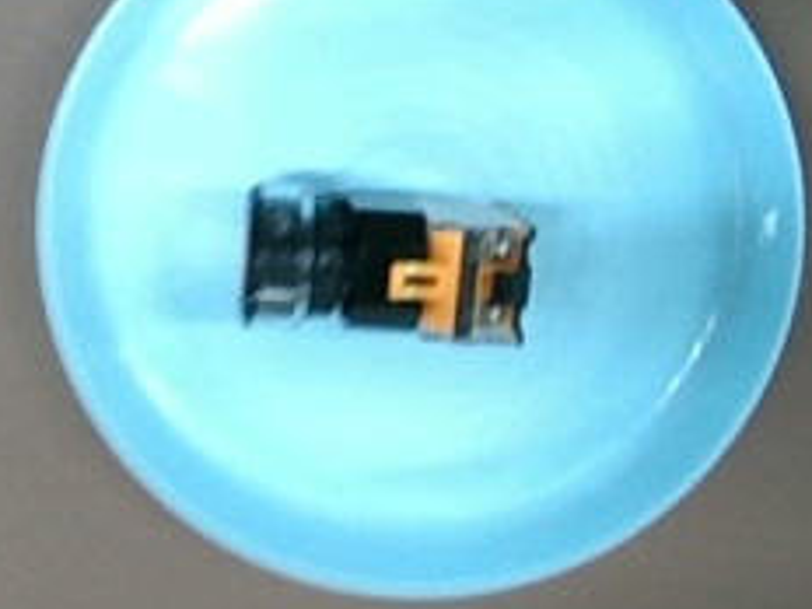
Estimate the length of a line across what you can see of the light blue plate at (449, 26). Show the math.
Real span ≈ 18.5 cm
Edge pixels: (40, 225), (803, 225)
Span in pixels = 803 - 40 = 763 px
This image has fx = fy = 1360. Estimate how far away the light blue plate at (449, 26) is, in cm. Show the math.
Depth = focal length × real span / span in pixels = 1360 × 18.5 / 763 = 33.0 cm
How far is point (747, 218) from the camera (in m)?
0.33
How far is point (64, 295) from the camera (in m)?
0.34
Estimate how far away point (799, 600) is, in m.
0.36
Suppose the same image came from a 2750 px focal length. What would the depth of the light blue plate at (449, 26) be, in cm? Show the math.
Depth = focal length × real span / span in pixels = 2750 × 18.5 / 763 = 66.7 cm
